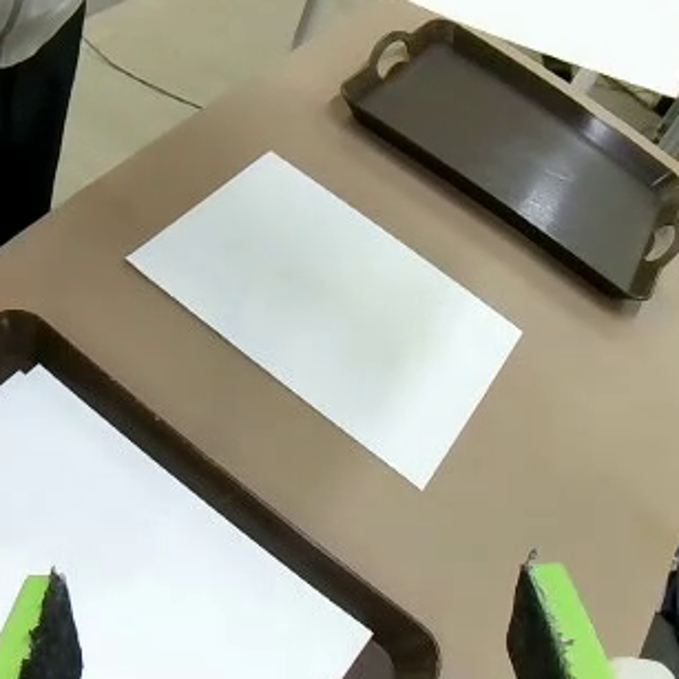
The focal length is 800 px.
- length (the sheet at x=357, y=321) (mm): 292
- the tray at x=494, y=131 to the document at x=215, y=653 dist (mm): 666
